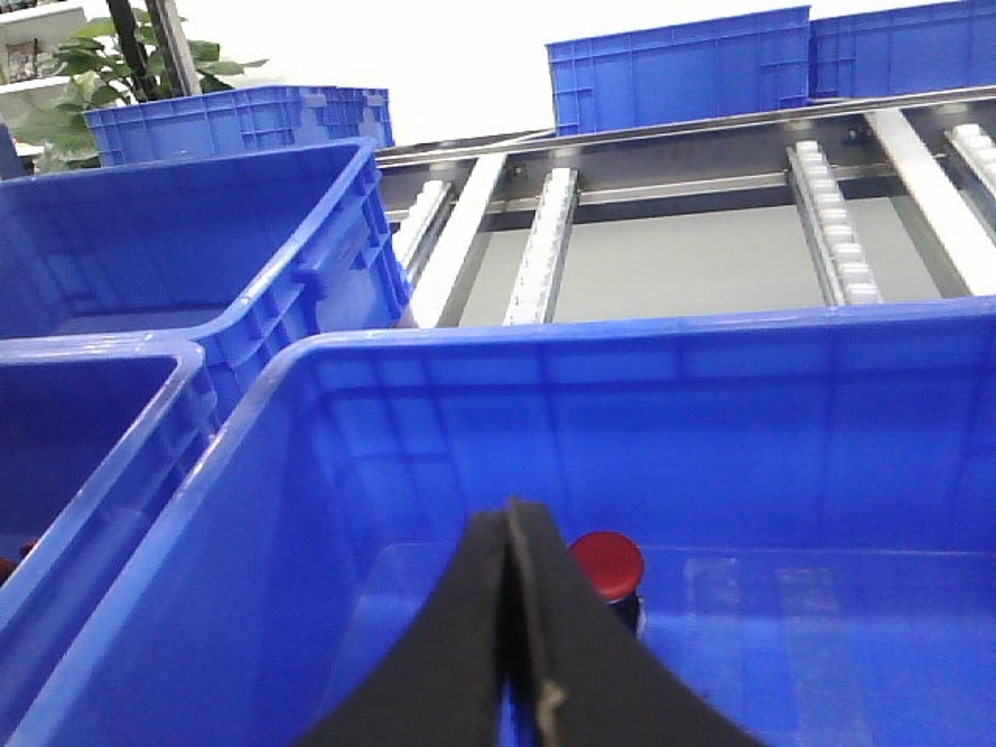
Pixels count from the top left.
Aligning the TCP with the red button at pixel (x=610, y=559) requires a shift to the right.
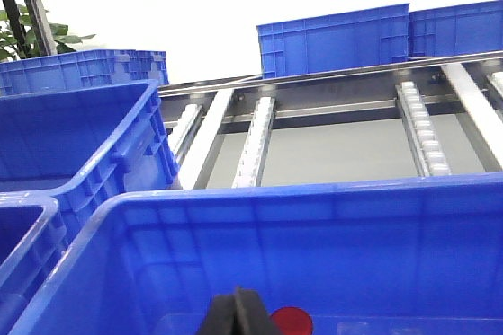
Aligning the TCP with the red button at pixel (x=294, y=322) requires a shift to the right.
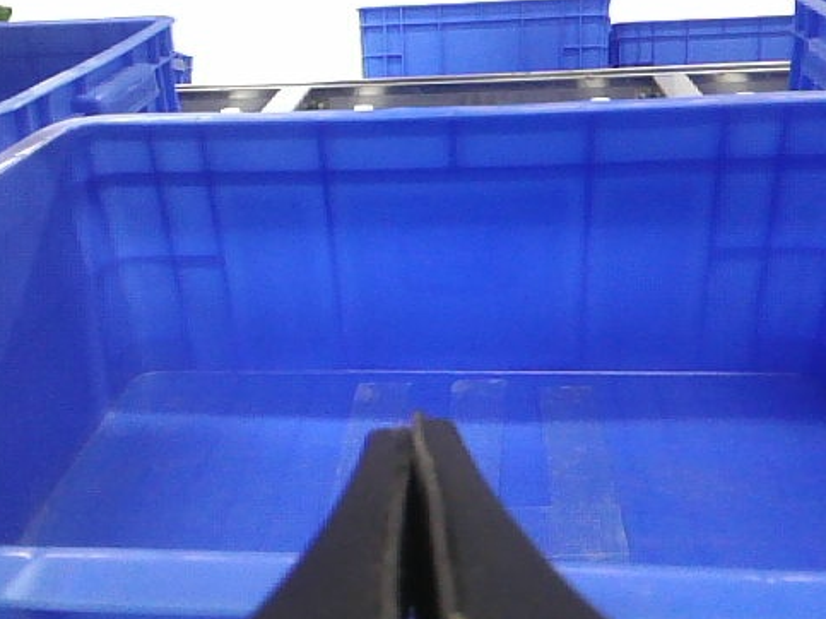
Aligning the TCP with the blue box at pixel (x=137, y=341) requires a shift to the left.
